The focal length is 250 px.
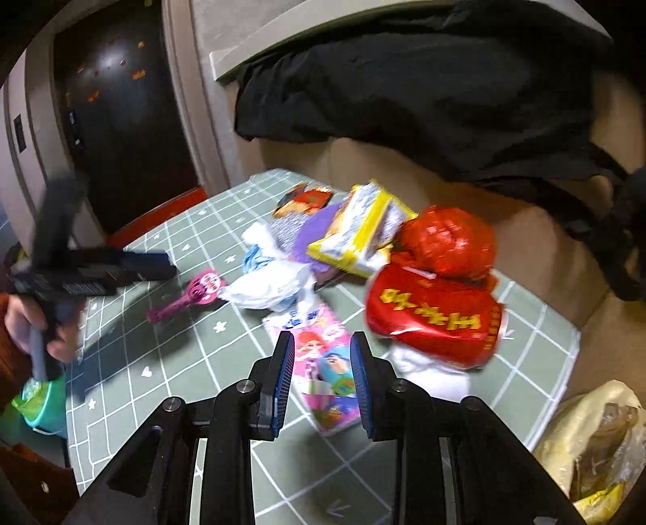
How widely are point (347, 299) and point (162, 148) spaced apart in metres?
2.21

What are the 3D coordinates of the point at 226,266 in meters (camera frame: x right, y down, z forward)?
(-0.118, -0.009, 0.293)

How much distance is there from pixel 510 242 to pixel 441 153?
0.12 meters

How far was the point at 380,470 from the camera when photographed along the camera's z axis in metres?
0.12

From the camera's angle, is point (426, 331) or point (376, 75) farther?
point (376, 75)

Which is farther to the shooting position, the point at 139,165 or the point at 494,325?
the point at 139,165

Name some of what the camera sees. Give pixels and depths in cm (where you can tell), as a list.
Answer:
- pink cartoon packet (327, 375): 15.5 cm
- red snack bag (434, 318): 14.9 cm
- yellow plastic bag (594, 440)
- green bin (42, 408)
- yellow packet (359, 234): 21.3 cm

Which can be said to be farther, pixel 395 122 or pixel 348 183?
pixel 348 183

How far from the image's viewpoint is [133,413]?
0.511 ft

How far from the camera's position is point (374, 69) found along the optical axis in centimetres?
19.8

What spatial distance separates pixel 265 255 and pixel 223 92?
699 millimetres

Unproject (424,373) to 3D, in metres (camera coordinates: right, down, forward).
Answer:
(0.077, 0.075, 0.165)

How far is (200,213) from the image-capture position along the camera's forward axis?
42.2cm

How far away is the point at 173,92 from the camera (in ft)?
4.40

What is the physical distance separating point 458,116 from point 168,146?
2.24 m

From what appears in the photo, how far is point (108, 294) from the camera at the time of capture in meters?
0.14

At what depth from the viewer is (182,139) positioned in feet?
5.42

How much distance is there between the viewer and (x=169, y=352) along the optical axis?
8.17 inches
